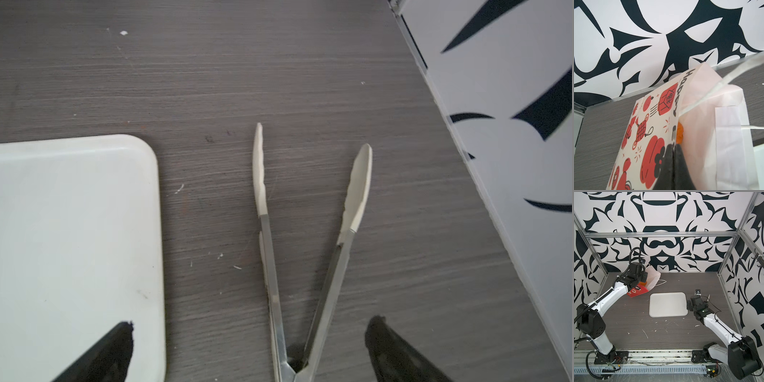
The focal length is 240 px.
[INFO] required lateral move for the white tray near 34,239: Left
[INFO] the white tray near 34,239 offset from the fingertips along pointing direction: 10.5 centimetres
